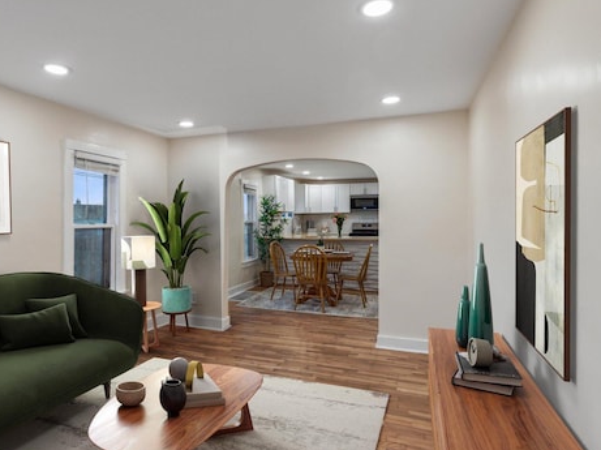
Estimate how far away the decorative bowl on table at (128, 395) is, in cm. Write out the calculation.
Endpoints: (115, 394), (146, 394)
True size ~ 15.9 cm
Size in the image = 146 - 115 = 31 px
Focal length ~ 390 px
Distance = focal length * true size / size in the image = 390 * 15.9 / 31 = 200.0 cm
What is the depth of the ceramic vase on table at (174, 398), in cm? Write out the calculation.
Endpoints: (171, 378), (171, 418)
True size ~ 19.3 cm
Size in the image = 418 - 378 = 40 px
Distance = focal length * true size / size in the image = 390 * 19.3 / 40 = 188.2 cm
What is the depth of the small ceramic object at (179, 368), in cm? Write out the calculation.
Endpoints: (181, 357), (181, 382)
True size ~ 14.0 cm
Size in the image = 382 - 357 = 25 px
Distance = focal length * true size / size in the image = 390 * 14.0 / 25 = 218.4 cm
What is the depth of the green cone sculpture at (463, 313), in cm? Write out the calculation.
Endpoints: (464, 285), (461, 348)
True size ~ 32.9 cm
Size in the image = sqrt((464 - 461)**2 + (348 - 285)**2) = 63 px
Distance = focal length * true size / size in the image = 390 * 32.9 / 63 = 203.7 cm
